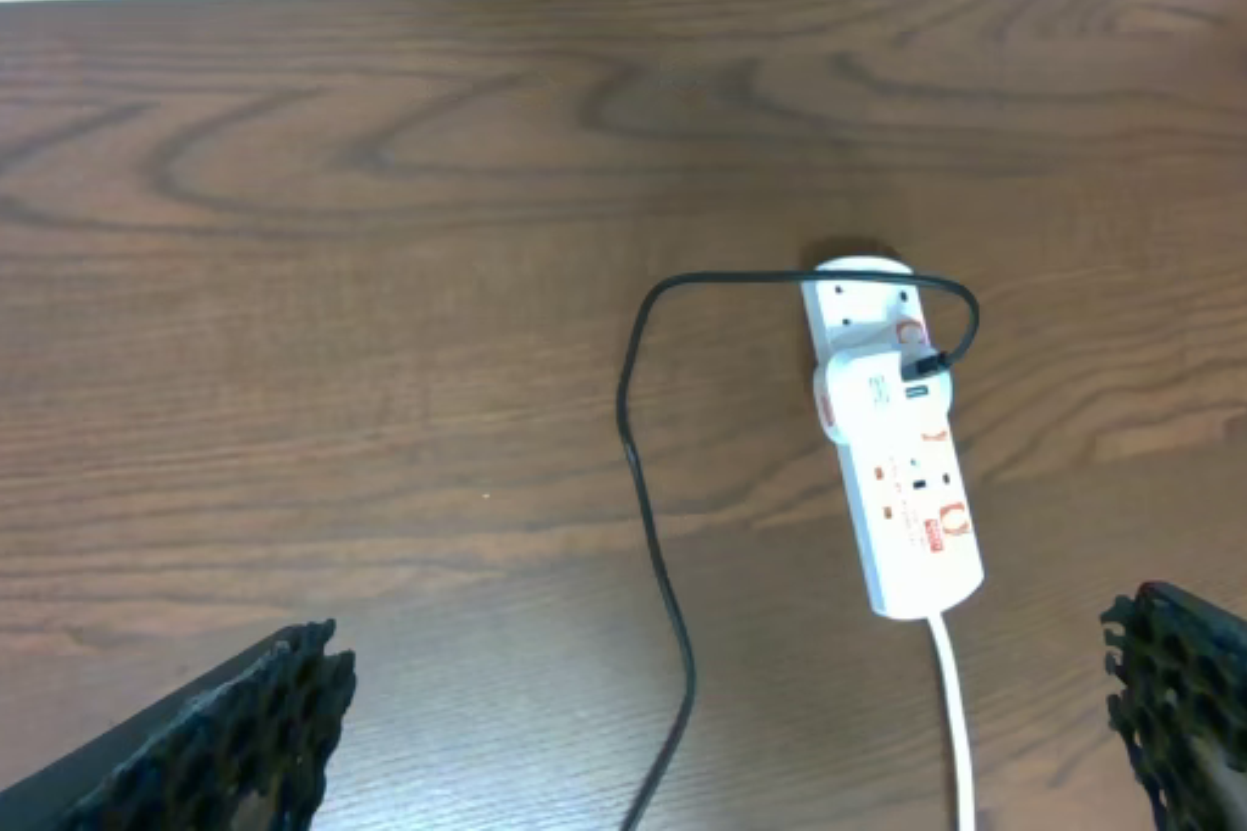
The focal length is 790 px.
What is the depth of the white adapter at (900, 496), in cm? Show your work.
Physical size ≈ 19.1 cm
Edges: (863, 283), (922, 617)
Size in the image = √((922 − 863)² + (617 − 283)²) = 339 px
Distance = focal length × physical size ÷ size in the image = 790 × 19.1 ÷ 339 = 44.5 cm
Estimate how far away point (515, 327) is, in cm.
45.2
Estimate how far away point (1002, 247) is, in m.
0.517
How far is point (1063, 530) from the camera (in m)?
0.490
